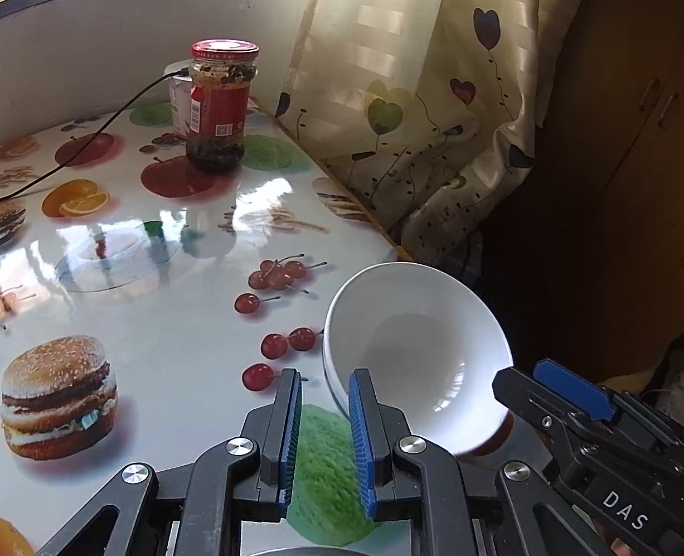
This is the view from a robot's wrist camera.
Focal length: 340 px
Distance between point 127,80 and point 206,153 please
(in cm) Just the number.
24.5
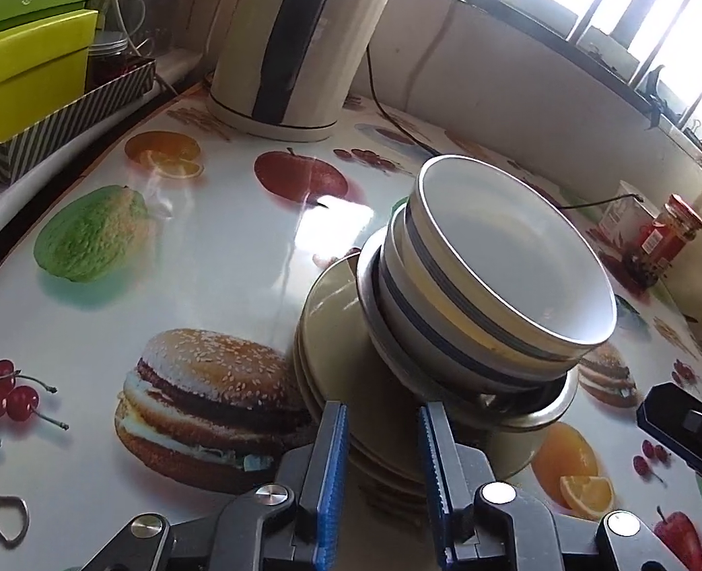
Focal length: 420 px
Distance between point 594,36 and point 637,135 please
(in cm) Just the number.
19.2
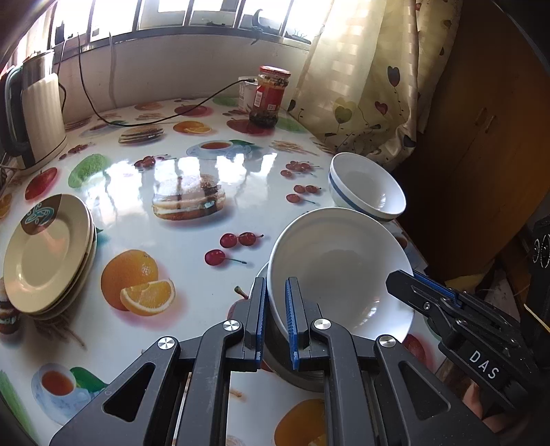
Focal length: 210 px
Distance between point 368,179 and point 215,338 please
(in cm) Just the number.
28.3
